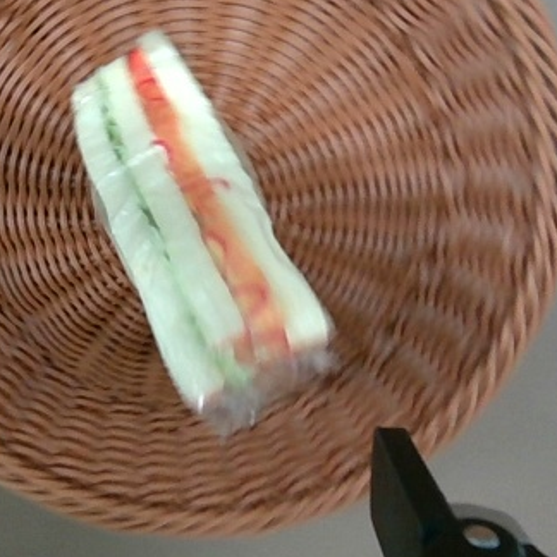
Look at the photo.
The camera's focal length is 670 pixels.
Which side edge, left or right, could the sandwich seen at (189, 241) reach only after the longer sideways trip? Right
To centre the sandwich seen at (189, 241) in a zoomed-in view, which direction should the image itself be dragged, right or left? Right
